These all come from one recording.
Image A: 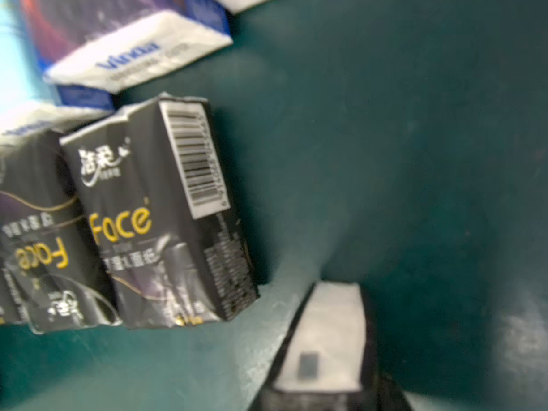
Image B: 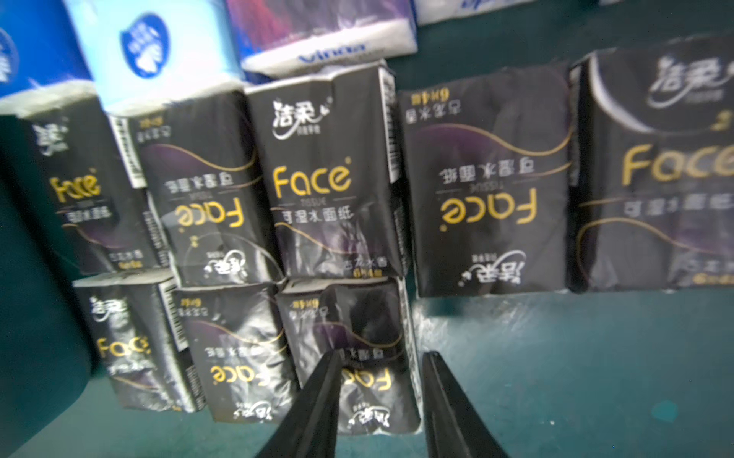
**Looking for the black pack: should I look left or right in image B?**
right

